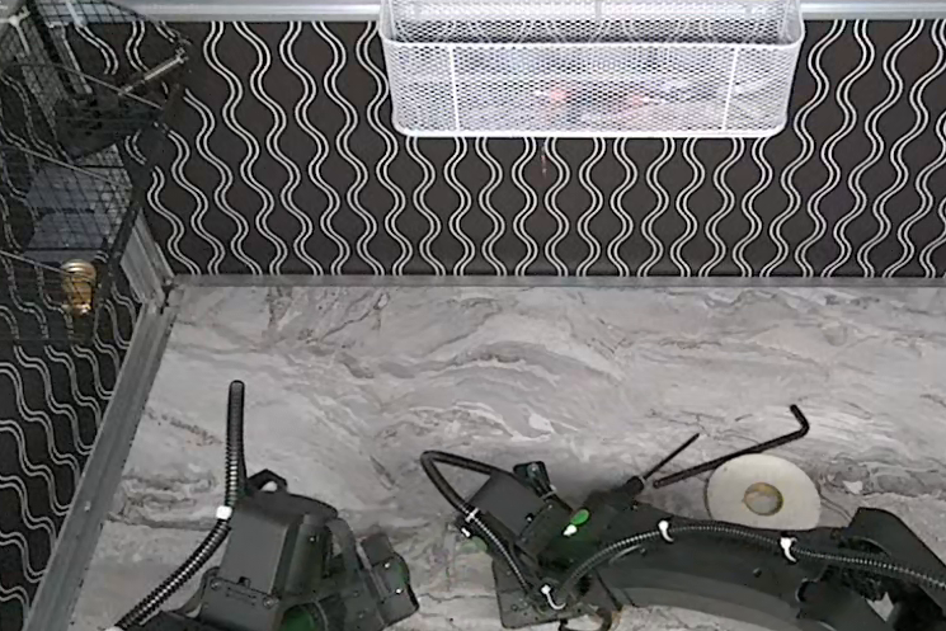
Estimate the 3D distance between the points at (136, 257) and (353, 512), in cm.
47.1
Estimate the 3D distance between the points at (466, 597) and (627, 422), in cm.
27.8
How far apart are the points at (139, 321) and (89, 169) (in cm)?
35.0
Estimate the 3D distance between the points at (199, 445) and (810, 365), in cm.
72.0
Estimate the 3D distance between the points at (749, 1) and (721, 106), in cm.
11.2
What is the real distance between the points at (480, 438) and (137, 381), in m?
0.432
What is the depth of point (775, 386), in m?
1.122
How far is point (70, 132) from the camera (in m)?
0.937
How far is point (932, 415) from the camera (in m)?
1.096
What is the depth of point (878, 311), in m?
1.202
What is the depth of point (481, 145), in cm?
111.6
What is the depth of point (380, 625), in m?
0.698
